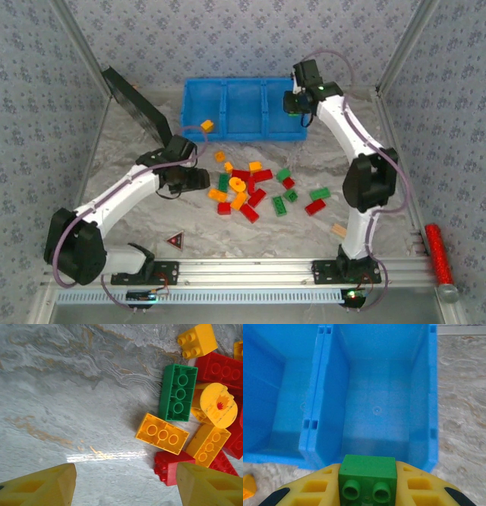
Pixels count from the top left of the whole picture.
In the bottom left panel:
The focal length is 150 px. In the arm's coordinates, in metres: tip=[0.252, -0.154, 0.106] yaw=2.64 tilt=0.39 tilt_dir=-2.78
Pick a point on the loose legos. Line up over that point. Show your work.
Loose legos: at (178, 394)
Going straight down, the gripper lands at: (106, 432)
Error right in the image ≈ 0.087 m
Error up in the image ≈ 0.045 m
Image right, in the arm's axes = (cos(yaw), sin(yaw)) = (cos(2.64), sin(2.64)) = (-0.877, 0.481)
Image up, in the arm's axes = (-sin(yaw), cos(yaw)) = (-0.481, -0.877)
Move = error right × image right + error up × image up = 0.087 × (-0.877, 0.481) + 0.045 × (-0.481, -0.877) = (-0.098, 0.002) m
Target = tip + move = (0.252, -0.154) + (-0.098, 0.002) = (0.154, -0.152) m
Length of the move = √((-0.098)² + 0.002²) = 0.098 m
Lined up before the move (within 0.02 m)? 0.098 ≥ 0.02, so no
